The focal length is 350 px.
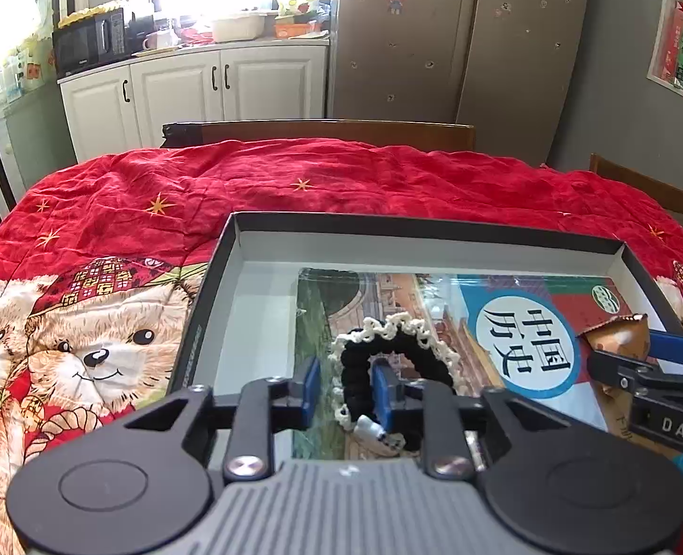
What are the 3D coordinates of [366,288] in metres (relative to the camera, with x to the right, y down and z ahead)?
(0.015, 0.007, 0.216)

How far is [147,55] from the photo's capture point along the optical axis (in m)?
1.151

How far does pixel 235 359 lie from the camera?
177 mm

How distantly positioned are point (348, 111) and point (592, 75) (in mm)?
975

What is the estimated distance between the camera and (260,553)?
0.128 feet

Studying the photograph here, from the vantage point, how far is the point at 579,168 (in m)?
1.118

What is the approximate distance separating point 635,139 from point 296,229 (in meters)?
1.245

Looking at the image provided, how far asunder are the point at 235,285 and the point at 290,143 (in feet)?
0.728

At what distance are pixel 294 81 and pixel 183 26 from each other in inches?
27.79

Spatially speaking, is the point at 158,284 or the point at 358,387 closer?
the point at 358,387

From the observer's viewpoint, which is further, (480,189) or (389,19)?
(389,19)

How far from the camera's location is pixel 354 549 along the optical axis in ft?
0.132

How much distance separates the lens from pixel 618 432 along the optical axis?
5.73 inches

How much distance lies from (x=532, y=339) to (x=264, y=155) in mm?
311

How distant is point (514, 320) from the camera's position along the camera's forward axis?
0.206 metres

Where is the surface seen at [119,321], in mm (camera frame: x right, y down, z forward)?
(-142, 28, 192)

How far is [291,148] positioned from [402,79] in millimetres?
884

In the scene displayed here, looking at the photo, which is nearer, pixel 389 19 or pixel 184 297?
pixel 184 297

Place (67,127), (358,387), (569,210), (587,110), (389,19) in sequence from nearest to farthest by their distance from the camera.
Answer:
(358,387)
(569,210)
(389,19)
(587,110)
(67,127)

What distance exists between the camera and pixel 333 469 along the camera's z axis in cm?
5.8

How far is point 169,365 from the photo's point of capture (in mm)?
177

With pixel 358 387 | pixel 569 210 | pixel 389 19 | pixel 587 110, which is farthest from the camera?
pixel 587 110

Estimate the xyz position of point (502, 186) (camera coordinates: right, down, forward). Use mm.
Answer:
(173, -98, 342)
